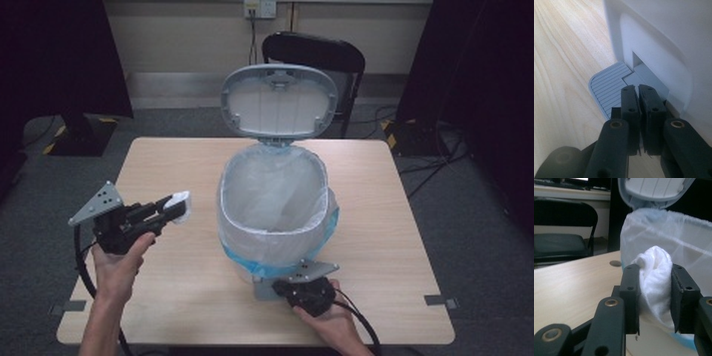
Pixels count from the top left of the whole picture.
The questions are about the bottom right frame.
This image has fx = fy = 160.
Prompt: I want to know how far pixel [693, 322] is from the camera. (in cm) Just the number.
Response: 7.6

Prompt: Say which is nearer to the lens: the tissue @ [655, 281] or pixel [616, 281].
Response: tissue @ [655, 281]

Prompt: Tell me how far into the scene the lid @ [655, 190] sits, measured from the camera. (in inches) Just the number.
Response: 11.0

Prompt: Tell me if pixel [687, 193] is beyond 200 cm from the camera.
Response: No

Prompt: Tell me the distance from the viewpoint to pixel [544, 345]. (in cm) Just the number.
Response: 5.2

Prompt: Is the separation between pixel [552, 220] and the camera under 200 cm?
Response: Yes

